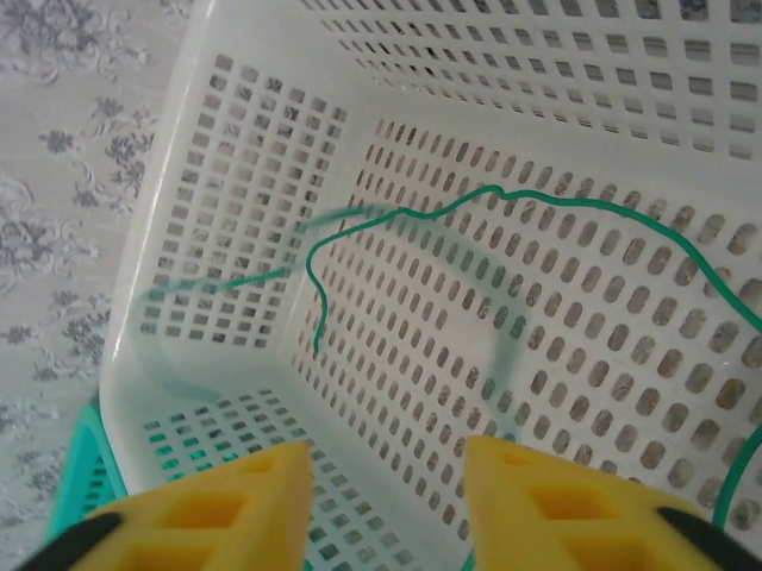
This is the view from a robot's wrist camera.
Ignoring left-right and up-down, how far ahead of the fingers along the gripper's pointing direction is the white basket located at x=318, y=106, in centimetres? Tell me briefly. -> Close to 22.0 cm.
Give the horizontal offset in the image from the fingertips to the white basket located at x=318, y=106. Measure in centimetres. Tell me briefly. -> 3.8 cm to the left.
I need to line up with the teal basket located at x=91, y=484. How far sideways, in centimetres? Tell me briefly. -> 19.9 cm to the left, roughly.
8 cm forward along the gripper axis — would that still leave it short of the teal basket located at x=91, y=484? -> yes
